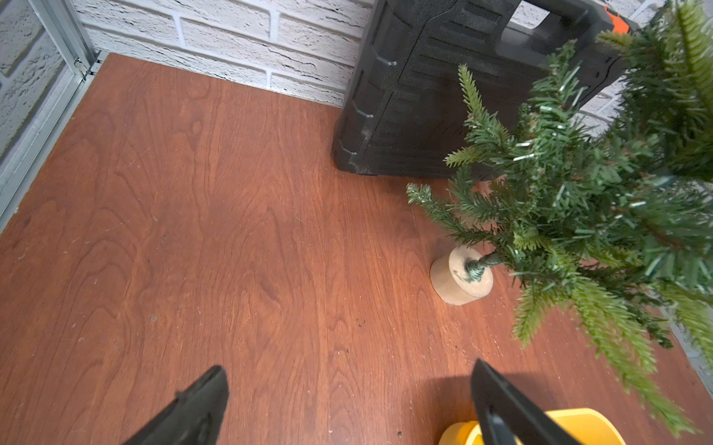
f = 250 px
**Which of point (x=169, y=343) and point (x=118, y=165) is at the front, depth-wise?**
Point (x=169, y=343).

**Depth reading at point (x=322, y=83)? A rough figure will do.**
Maybe 491 millimetres.

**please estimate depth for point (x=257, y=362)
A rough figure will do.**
Looks like 277 millimetres.

